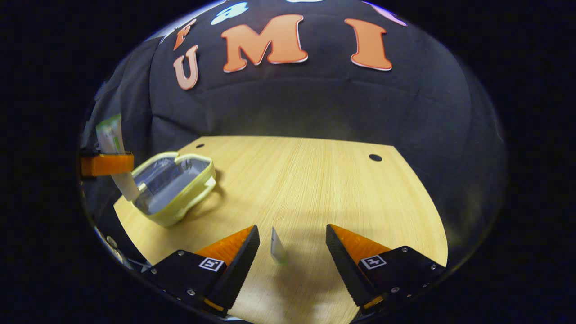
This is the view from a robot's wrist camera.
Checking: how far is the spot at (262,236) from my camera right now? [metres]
Around 0.25 m.
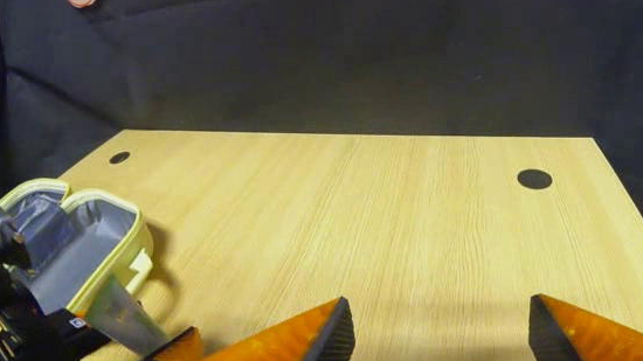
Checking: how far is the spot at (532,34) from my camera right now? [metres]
Around 0.44 m.
